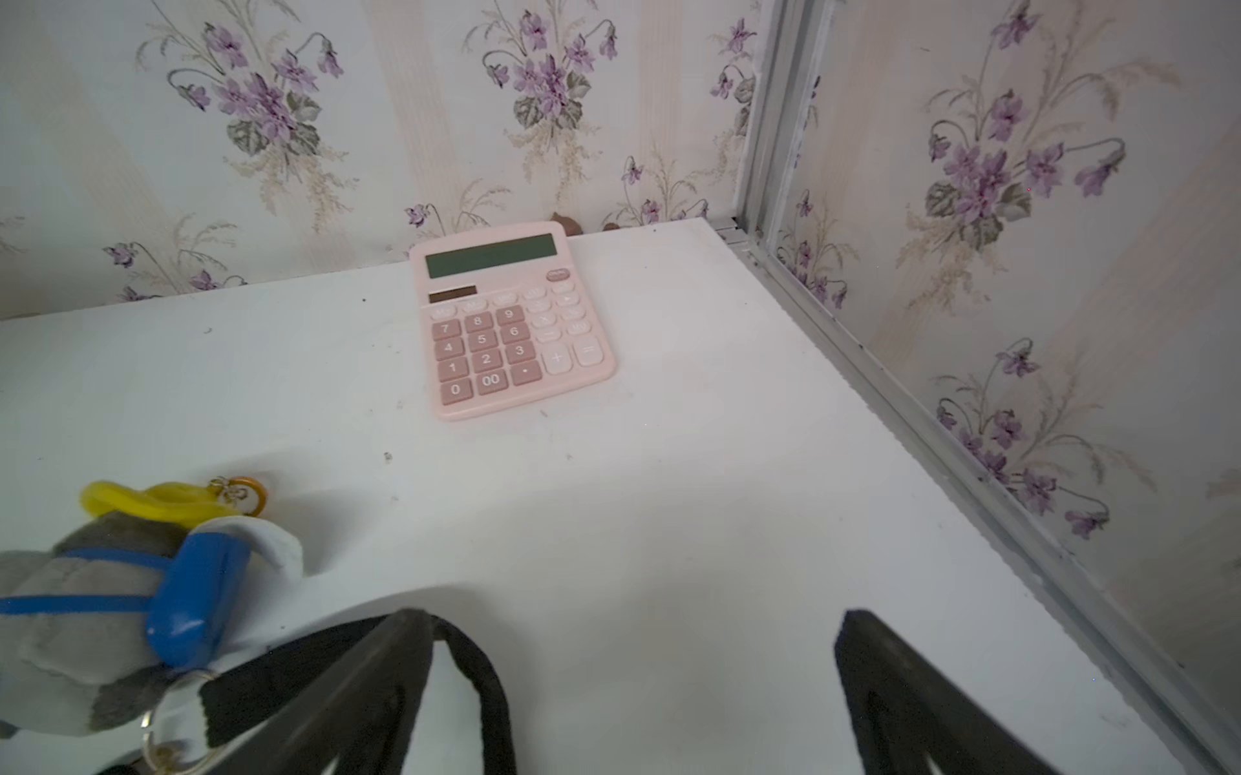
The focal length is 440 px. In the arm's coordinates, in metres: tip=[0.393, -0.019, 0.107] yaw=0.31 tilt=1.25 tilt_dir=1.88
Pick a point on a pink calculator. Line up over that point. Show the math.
Pink calculator: pixel (514, 343)
Going straight down, the gripper lands at: (624, 728)
Gap right in the image ≈ -0.075 m
Gap up in the image ≈ 0.195 m
Image right, in the arm's axes = (cos(yaw), sin(yaw)) = (cos(0.31), sin(0.31)) = (0.952, 0.305)
Image up, in the arm's axes = (-sin(yaw), cos(yaw)) = (-0.305, 0.952)
Move = gap right * image right + gap up * image up = -0.075 * (0.952, 0.305) + 0.195 * (-0.305, 0.952) = (-0.131, 0.163) m
Target = tip + move = (0.393, -0.019) + (-0.131, 0.163) = (0.262, 0.144) m
Distance to move = sqrt((-0.131)^2 + 0.163^2) = 0.209 m
Already lined up (within 0.02 m)? 0.209 >= 0.02, so no
